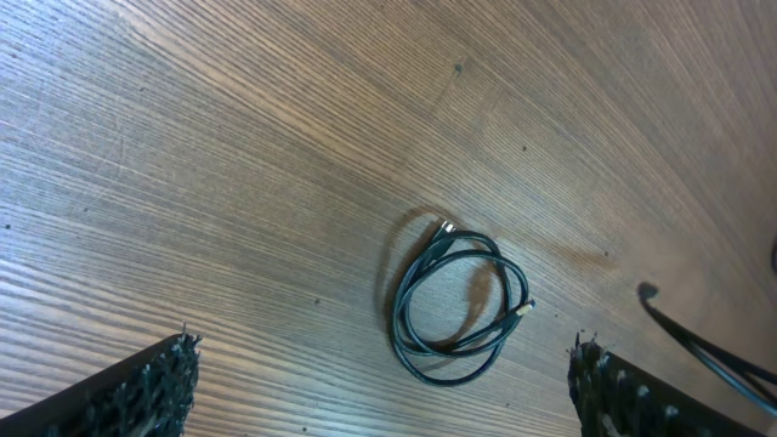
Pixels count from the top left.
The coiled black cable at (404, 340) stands 0.7 inches high.
